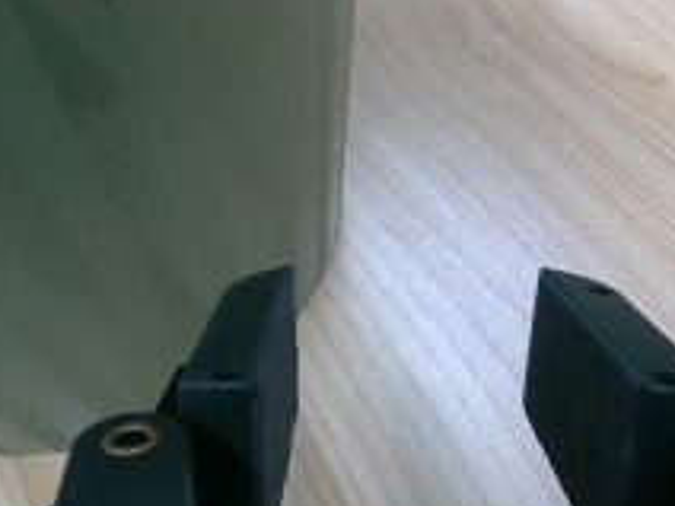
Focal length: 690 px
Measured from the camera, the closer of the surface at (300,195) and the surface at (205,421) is the surface at (205,421).
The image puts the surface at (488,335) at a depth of 19 cm.
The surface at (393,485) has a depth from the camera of 16 cm.
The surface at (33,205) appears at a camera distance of 11 cm.
